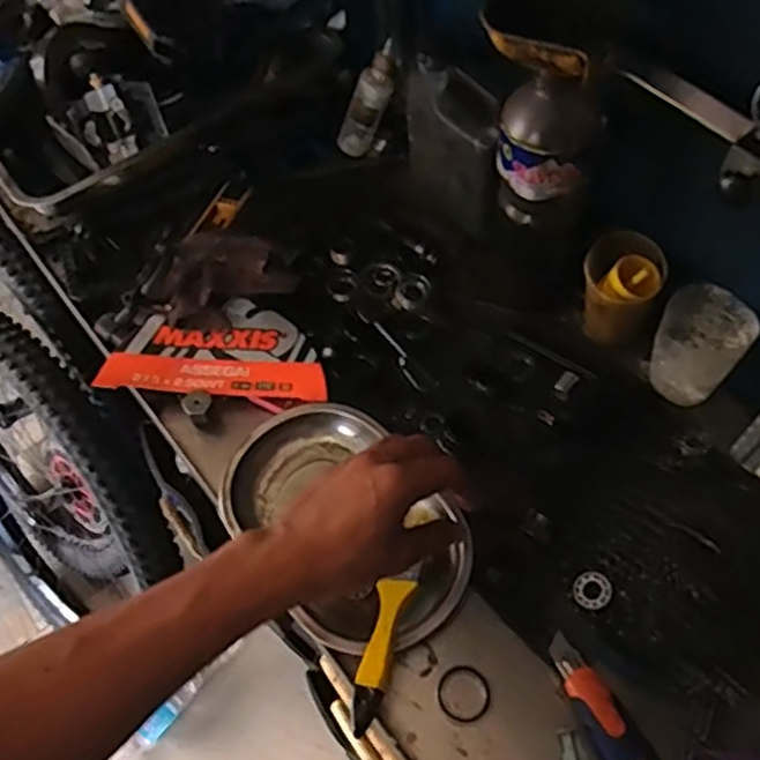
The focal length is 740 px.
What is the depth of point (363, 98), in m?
0.80
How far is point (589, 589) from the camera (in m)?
0.56
